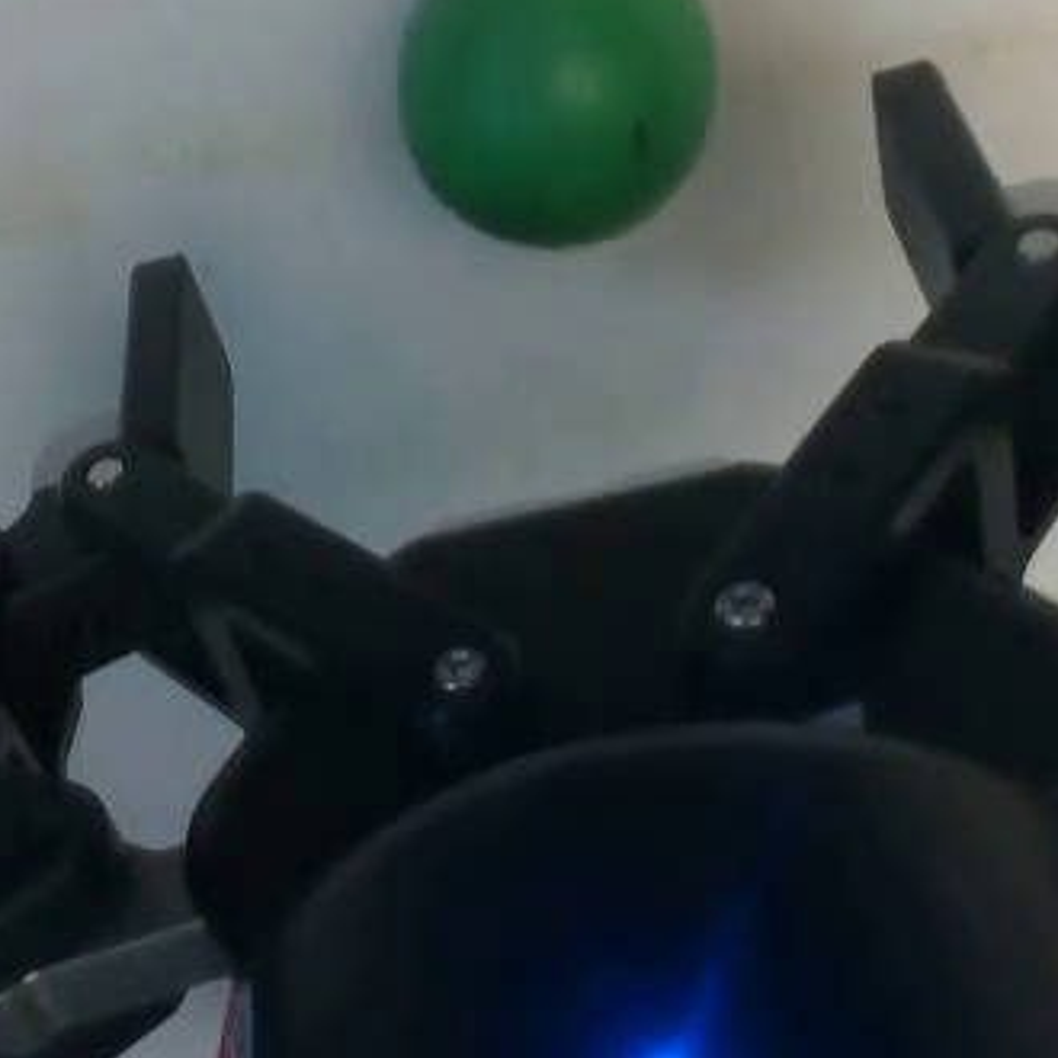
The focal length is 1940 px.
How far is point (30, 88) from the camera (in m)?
0.30
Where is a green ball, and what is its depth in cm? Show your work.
Position in the image: (556, 84)
Endpoints: (399, 78), (716, 78)
Size in the image = 716 - 399 = 317 px
Real size: about 4.1 cm
Distance from the camera = focal length * real size / size in the image = 1940 * 4.1 / 317 = 25.1 cm
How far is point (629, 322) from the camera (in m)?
0.31
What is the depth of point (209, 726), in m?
0.37
